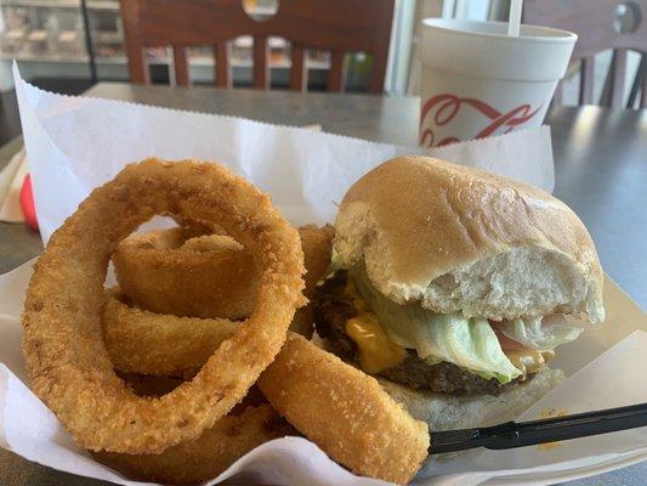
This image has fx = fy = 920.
**I need the length of the top bun at column 469, row 242.**
10.3 cm

**What's the minimum gripper opening that fits around the onion ring at column 81, row 300?**
8.6 cm

**Give your best guess for how wide the styrofoam cup at column 487, row 78 is.**
8.4 cm

**What distance is there between the styrofoam cup at column 487, row 78 and the bottom bun at column 474, row 405?**
17.8 cm

